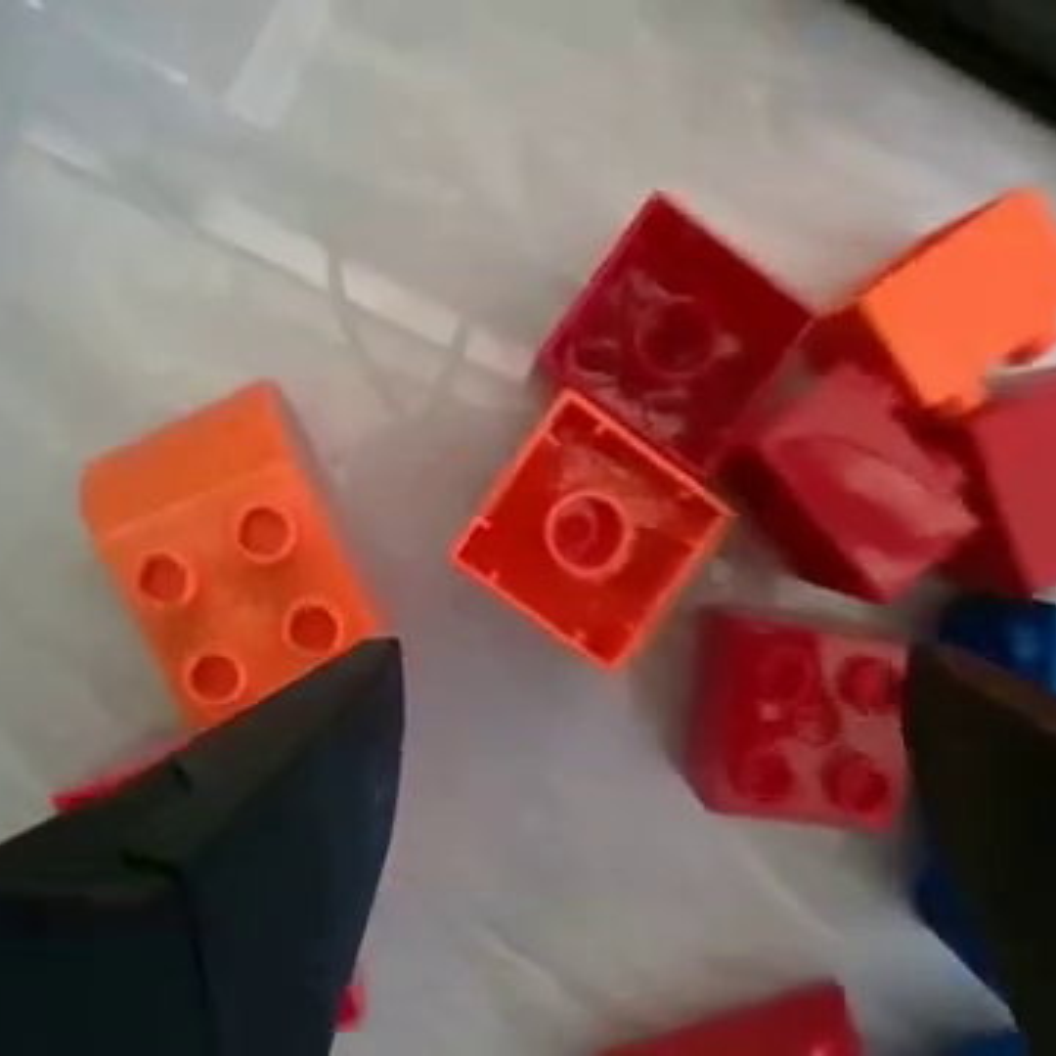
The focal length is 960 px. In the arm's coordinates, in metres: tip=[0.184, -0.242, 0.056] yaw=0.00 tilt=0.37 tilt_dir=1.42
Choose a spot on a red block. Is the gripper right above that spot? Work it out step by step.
Red block: at (670, 341)
Where the gripper would land: (620, 653)
Gap right in the image ≈ 0.008 m
Gap up in the image ≈ 0.048 m
Image right, in the arm's axes = (cos(yaw), sin(yaw)) = (cos(0.00), sin(0.00)) = (1.000, 0.000)
Image up, in the arm's axes = (-sin(yaw), cos(yaw)) = (0.000, 1.000)
Move = gap right × image right + gap up × image up = 0.008 × (1.000, 0.000) + 0.048 × (0.000, 1.000) = (0.008, 0.048) m
New position = tip + move = (0.184, -0.242) + (0.008, 0.048) = (0.192, -0.194) m
Length of the move = √(0.008² + 0.048²) = 0.049 m
Lined up (within 0.02 m)? 0.049 ≥ 0.02, so no
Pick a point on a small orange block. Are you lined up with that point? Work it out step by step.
Small orange block: at (585, 544)
Where the gripper would land: (620, 653)
Gap right in the image ≈ -0.005 m
Gap up in the image ≈ 0.017 m
Image right, in the arm's axes = (cos(yaw), sin(yaw)) = (cos(0.00), sin(0.00)) = (1.000, 0.000)
Image up, in the arm's axes = (-sin(yaw), cos(yaw)) = (0.000, 1.000)
Move = gap right × image right + gap up × image up = -0.005 × (1.000, 0.000) + 0.017 × (0.000, 1.000) = (-0.005, 0.017) m
New position = tip + move = (0.184, -0.242) + (-0.005, 0.017) = (0.179, -0.225) m
Length of the move = √((-0.005)² + 0.017²) = 0.018 m
Lined up (within 0.02 m)? 0.018 < 0.02, so yes
